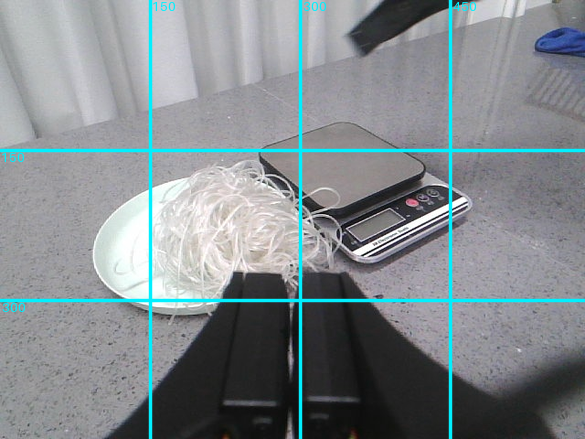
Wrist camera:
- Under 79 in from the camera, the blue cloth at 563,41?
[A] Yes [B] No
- A
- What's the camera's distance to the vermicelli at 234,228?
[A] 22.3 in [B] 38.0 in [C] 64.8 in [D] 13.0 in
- D
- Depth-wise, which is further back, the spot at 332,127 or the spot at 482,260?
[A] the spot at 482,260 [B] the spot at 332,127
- B
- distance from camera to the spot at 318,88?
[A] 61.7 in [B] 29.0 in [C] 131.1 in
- B
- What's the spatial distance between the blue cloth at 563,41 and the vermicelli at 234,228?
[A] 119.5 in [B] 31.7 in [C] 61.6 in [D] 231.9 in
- B
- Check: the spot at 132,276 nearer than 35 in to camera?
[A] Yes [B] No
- A
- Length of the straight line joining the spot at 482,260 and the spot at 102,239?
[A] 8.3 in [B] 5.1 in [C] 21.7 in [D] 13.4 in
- D
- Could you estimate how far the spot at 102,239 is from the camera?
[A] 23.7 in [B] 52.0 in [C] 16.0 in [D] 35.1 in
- C
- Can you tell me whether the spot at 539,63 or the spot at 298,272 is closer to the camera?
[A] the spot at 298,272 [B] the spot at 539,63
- A
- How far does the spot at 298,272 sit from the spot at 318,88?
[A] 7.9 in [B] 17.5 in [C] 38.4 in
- B
